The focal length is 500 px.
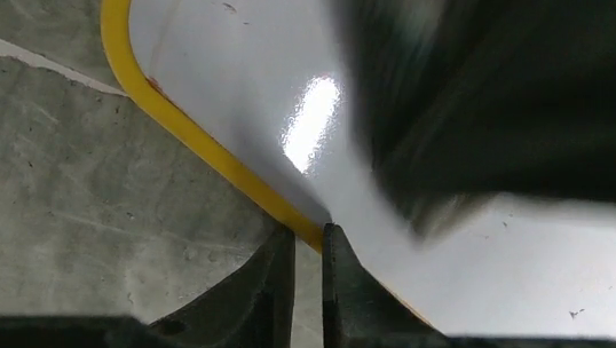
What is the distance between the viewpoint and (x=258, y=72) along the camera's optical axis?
12.7 centimetres

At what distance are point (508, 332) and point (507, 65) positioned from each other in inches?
5.57

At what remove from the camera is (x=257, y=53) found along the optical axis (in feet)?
0.411

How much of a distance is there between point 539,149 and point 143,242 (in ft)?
0.347

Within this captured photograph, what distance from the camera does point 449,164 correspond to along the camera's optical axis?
12.8cm

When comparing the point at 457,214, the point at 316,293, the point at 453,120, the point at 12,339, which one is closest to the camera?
the point at 12,339

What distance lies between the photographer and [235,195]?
141 millimetres

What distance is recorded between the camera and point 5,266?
13.0 cm

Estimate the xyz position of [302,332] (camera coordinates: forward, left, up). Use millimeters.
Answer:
(133, 1, -43)

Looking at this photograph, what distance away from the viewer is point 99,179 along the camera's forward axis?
0.128 m

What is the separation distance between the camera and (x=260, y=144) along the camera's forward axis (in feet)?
0.446

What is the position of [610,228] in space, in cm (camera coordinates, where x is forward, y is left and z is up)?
(19.5, -12.4, -2.2)

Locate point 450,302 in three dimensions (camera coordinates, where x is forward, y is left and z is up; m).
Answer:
(0.185, -0.054, -0.049)

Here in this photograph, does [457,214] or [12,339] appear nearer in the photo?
[12,339]

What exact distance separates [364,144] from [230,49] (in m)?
0.047

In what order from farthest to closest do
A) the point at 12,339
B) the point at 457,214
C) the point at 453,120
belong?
the point at 457,214 > the point at 453,120 > the point at 12,339

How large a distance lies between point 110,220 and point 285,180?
4.8cm

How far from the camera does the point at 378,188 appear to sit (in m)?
0.153

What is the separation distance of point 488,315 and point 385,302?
127 millimetres

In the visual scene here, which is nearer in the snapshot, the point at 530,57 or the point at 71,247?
the point at 530,57

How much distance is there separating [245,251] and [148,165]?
0.039 metres

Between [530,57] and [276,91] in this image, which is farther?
[276,91]

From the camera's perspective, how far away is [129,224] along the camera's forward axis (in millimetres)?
135
